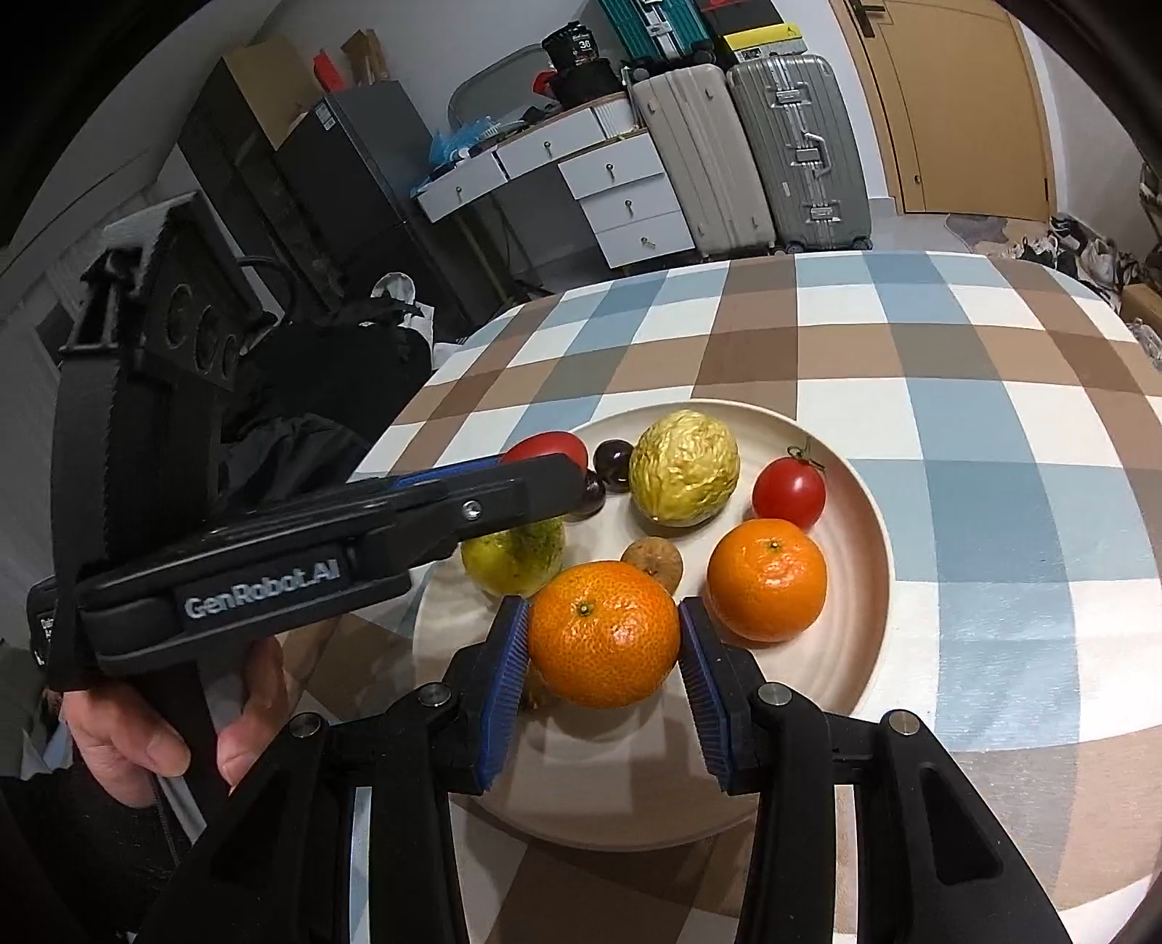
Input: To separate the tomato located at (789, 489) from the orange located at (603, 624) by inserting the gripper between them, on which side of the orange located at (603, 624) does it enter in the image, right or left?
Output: right
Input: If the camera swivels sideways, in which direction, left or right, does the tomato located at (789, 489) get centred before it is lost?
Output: right
